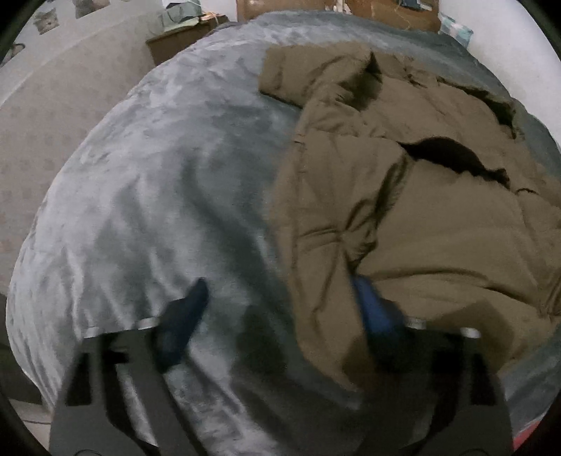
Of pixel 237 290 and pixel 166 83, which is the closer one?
pixel 237 290

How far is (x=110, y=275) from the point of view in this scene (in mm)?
141

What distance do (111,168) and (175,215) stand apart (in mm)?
153

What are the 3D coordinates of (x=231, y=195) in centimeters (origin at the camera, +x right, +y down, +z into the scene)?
(-4.5, -3.1, 18.7)

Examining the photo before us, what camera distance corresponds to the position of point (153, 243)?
0.518 feet

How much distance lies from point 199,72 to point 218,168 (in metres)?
0.332

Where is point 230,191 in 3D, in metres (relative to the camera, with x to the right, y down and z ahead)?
(-0.046, -0.035, 0.190)

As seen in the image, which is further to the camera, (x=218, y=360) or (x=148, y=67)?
(x=148, y=67)

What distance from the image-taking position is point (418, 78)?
0.284 metres

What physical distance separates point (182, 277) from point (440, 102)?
436 mm

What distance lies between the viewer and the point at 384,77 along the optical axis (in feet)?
0.934

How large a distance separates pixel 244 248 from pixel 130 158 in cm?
20.2

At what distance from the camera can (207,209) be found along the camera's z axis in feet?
0.582

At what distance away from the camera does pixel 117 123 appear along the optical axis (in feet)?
0.926

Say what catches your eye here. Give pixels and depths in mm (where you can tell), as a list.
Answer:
- brown padded coat [420,210]
- bed [147,196]: 182 mm

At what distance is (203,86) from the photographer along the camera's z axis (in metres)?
0.304

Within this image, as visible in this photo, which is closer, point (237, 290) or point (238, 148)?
point (237, 290)

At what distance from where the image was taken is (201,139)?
0.735 feet
